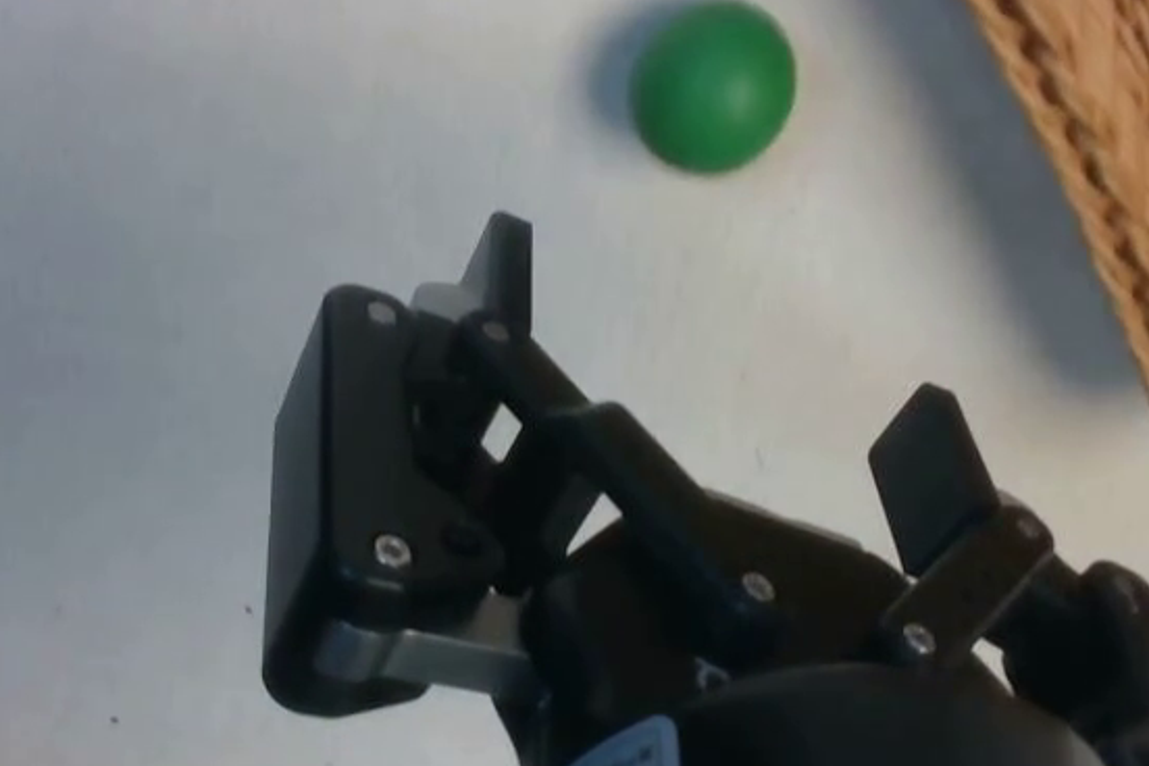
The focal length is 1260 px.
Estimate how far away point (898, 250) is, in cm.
39.1
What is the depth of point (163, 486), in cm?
43.9
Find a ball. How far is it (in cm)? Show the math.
Pixel: (715, 82)
Edges: (625, 85), (796, 85)
Size in pixels = 796 - 625 = 171 px
Actual size ≈ 4.4 cm
Depth = focal length · actual size / size in pixels = 1260 · 4.4 / 171 = 32.4 cm
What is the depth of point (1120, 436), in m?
0.439
